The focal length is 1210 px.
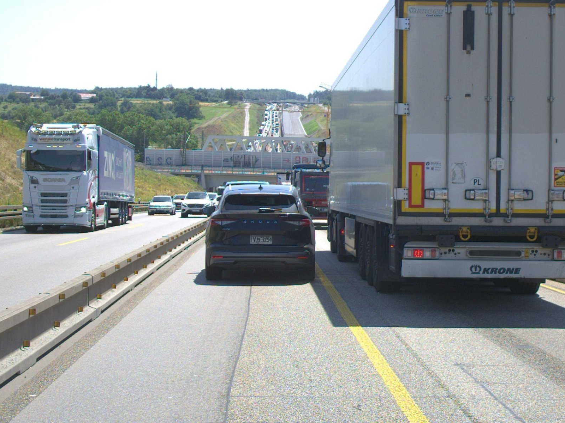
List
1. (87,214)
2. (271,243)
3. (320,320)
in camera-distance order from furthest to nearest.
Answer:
(87,214)
(271,243)
(320,320)

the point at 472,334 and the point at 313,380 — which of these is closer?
the point at 313,380

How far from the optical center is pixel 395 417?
26.3ft

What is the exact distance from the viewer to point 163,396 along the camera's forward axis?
8777mm

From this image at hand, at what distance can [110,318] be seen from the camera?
14.1m

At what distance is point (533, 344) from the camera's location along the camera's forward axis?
12.0 meters

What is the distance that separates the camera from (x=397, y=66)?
1542 centimetres

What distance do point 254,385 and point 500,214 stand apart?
6131mm

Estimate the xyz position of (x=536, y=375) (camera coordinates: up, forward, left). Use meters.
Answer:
(-1.36, 10.11, -2.12)

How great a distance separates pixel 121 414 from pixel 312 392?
160cm

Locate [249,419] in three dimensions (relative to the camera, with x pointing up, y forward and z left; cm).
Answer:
(-134, 786, 21)

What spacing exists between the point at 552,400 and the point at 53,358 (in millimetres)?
4403

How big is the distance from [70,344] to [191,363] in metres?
1.71

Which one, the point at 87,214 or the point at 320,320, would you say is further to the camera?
the point at 87,214

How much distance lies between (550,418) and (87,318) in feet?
19.8

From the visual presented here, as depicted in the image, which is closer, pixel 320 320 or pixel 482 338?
pixel 482 338

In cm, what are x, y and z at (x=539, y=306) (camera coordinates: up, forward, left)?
(-124, 1592, -338)

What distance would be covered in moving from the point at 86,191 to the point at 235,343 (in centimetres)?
3337

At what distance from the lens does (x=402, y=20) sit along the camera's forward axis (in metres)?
15.0

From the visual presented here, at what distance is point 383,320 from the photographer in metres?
14.1

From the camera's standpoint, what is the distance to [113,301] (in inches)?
577

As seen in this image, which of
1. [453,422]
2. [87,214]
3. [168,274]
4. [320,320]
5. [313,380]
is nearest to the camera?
[453,422]

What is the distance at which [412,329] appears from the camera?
13.2m
